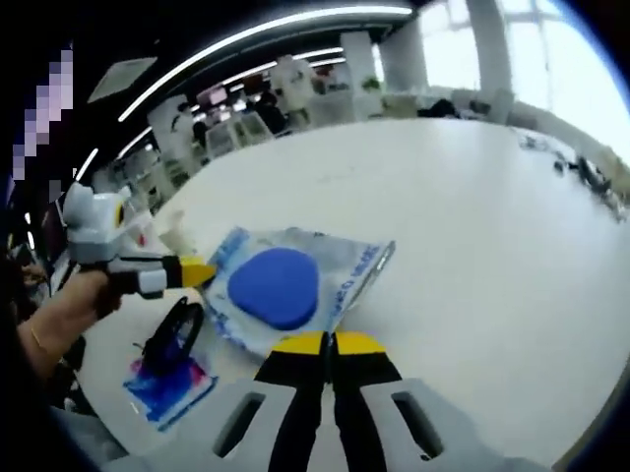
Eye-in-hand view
the point at 147,255 depth (m): 0.19
farther one between the point at 346,101 and the point at 226,135: point at 226,135
proximity winner the point at 393,376 vs the point at 332,255: point at 393,376
the point at 273,100 range from camera (m): 2.07
sensor-to-point at 313,100 distance (m): 1.84
the point at 393,376 to the point at 313,100 dist (m): 2.34
